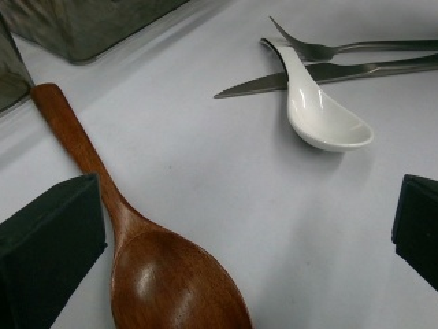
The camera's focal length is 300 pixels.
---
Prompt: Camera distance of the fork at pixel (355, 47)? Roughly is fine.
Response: Close to 242 mm.

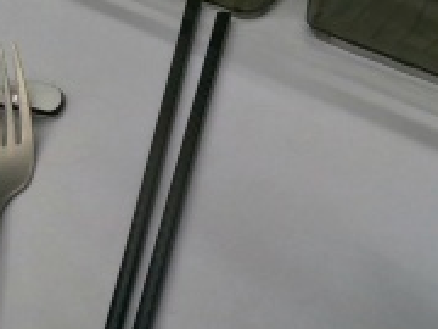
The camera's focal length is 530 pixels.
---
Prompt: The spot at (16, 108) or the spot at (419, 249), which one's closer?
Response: The spot at (419, 249).

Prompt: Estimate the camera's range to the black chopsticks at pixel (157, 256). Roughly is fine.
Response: It's roughly 161 mm from the lens.

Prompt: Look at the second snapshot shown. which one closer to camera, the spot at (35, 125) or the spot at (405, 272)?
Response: It looks like the spot at (405, 272) is nearer.

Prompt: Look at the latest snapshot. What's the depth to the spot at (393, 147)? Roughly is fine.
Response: I'd estimate 188 mm.

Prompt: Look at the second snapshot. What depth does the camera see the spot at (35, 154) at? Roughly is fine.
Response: Looks like 196 mm.

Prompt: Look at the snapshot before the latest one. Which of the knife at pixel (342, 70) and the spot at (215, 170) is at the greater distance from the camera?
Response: That would be the knife at pixel (342, 70).

